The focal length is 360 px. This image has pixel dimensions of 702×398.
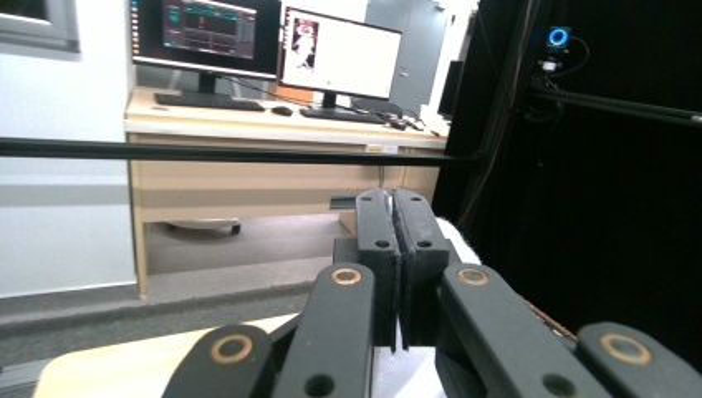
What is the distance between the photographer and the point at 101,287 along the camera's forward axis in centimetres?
137.6

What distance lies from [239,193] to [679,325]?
1.59m

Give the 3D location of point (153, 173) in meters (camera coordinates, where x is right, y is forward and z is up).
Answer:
(-0.733, 1.323, 0.096)

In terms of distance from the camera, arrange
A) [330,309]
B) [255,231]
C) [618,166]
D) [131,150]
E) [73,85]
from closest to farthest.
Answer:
1. [330,309]
2. [131,150]
3. [73,85]
4. [618,166]
5. [255,231]

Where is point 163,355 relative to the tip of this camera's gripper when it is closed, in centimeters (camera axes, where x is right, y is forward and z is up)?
(-26.6, 37.3, -20.6)

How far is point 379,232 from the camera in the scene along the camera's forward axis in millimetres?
88

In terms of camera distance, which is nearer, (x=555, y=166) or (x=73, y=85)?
(x=73, y=85)

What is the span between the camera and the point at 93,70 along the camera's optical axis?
114.0cm

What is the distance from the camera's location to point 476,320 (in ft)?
0.20

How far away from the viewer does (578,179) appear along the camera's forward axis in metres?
1.37

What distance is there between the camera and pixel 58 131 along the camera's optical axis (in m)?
1.16

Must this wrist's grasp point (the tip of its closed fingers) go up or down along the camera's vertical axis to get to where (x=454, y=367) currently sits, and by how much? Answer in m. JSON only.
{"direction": "down", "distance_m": 0.026}

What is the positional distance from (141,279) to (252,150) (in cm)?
77.5

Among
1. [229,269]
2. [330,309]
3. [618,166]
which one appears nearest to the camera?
[330,309]

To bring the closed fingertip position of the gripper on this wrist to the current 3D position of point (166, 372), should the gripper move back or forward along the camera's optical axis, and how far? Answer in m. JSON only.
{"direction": "forward", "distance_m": 0.350}

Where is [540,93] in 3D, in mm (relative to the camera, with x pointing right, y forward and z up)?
(768, 1451, 428)

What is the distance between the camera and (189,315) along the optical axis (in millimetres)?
1392

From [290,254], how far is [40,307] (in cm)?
102.7

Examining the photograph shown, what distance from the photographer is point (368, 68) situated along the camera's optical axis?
192.1 centimetres

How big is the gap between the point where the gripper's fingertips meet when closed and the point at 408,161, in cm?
132.8

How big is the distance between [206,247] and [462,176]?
4.377 ft

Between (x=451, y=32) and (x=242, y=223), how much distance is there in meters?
2.27

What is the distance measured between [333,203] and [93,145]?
1.00 meters

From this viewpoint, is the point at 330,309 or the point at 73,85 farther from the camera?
the point at 73,85

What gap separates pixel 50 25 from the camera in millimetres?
1061

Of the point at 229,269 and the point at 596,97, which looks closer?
the point at 596,97

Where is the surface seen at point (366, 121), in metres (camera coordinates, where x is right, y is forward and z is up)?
(0.078, 1.837, 0.394)
